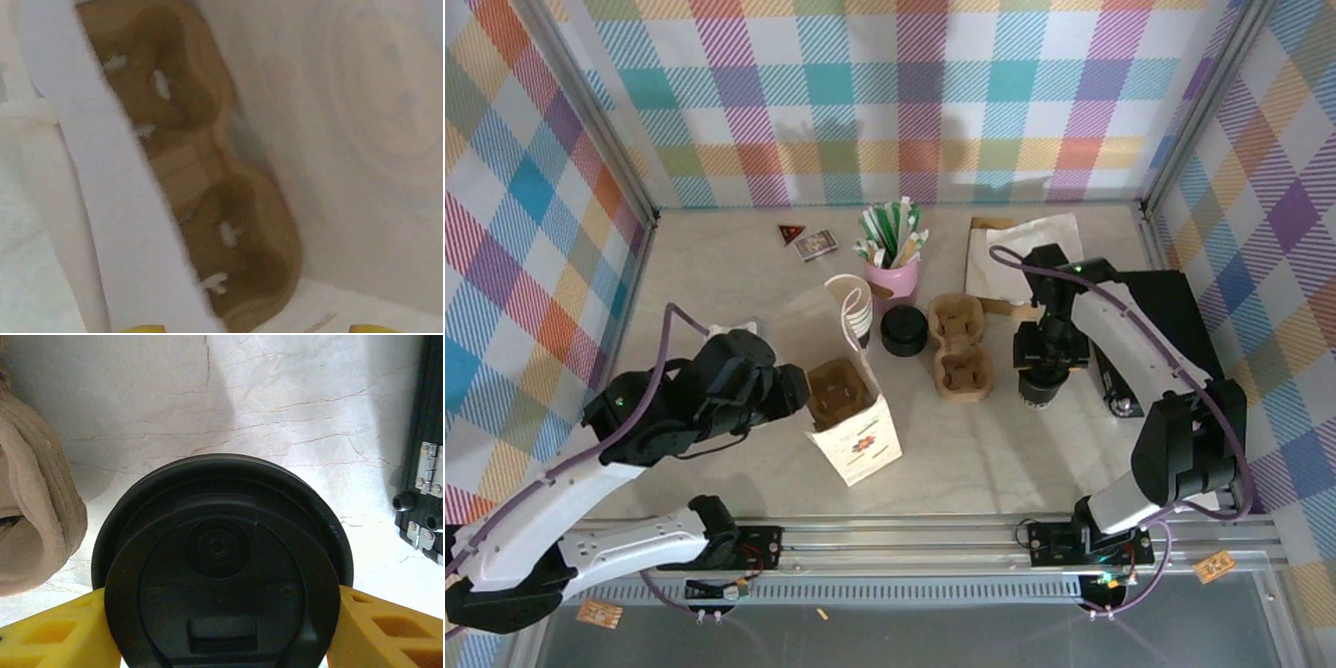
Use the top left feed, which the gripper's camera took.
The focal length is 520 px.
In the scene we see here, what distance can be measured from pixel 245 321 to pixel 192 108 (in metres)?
0.138

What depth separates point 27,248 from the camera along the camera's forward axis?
32.3cm

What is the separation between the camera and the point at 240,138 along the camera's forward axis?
34.1cm

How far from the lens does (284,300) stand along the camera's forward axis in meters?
0.319

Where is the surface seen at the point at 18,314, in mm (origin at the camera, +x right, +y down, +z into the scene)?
(-120, 88, 318)

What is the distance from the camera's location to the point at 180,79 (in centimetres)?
34.3

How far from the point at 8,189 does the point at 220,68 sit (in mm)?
149

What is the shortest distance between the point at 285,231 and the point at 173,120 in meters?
0.104

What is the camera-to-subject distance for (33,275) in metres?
0.323

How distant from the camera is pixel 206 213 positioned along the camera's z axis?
0.339 m

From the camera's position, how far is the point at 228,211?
343 millimetres

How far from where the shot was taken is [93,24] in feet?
1.001

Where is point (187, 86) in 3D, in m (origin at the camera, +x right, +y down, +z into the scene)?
(-0.021, -0.052, 0.340)

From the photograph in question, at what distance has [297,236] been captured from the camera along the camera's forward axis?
0.333 meters

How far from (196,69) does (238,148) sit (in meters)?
0.057

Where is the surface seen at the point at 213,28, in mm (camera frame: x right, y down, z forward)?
(-5, -87, 331)
